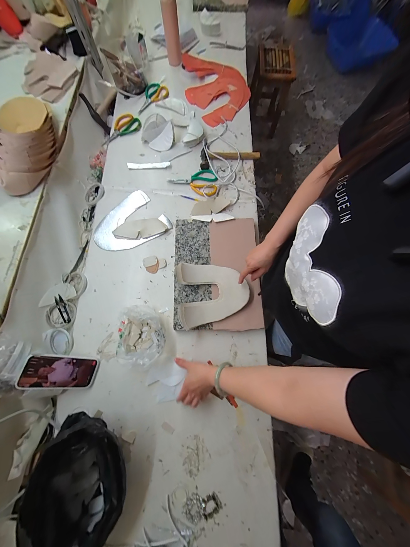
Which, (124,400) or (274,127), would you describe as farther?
(274,127)

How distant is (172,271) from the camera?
640mm

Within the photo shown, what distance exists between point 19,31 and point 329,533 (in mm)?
2263

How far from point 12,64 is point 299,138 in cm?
208.0

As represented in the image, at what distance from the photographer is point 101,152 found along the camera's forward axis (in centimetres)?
78.6

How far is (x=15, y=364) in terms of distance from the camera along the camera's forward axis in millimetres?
461

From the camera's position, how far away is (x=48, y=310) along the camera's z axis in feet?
1.995

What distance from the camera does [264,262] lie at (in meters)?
0.483

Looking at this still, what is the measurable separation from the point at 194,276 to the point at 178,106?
82.2 centimetres

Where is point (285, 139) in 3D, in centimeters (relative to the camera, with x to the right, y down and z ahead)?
(77.3, -129.1, 178.7)

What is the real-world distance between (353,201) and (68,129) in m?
0.950

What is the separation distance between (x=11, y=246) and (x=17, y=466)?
595 millimetres

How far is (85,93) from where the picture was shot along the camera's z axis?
0.757 meters

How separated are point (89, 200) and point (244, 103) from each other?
0.819 m

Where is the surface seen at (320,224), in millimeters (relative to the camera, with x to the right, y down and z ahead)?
(149, -63, 238)

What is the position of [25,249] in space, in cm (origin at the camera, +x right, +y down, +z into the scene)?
(-54.2, -7.1, 56.1)

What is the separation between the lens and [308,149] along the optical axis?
1745 mm

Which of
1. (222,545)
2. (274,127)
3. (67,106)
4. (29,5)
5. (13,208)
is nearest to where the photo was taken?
(222,545)

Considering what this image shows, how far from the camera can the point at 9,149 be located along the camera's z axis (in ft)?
1.828

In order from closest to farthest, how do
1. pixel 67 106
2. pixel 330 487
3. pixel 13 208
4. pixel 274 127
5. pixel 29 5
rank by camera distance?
pixel 13 208, pixel 67 106, pixel 29 5, pixel 330 487, pixel 274 127

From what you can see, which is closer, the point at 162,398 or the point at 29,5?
the point at 162,398

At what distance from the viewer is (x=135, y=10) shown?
3.418 feet

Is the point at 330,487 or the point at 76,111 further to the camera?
the point at 330,487
